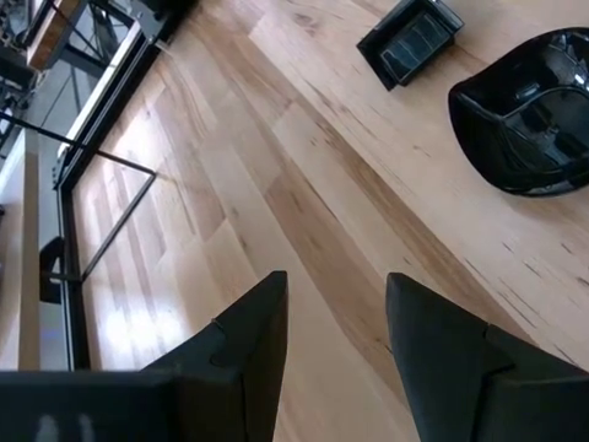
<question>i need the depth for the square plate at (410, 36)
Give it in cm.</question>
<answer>29.2</answer>
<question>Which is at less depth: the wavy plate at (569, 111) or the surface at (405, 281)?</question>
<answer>surface at (405, 281)</answer>
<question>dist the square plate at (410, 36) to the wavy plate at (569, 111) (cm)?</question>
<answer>14.0</answer>
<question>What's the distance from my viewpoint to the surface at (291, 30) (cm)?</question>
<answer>40.9</answer>
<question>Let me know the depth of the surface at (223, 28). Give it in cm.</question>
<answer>51.1</answer>
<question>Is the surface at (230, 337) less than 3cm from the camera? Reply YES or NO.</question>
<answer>NO</answer>
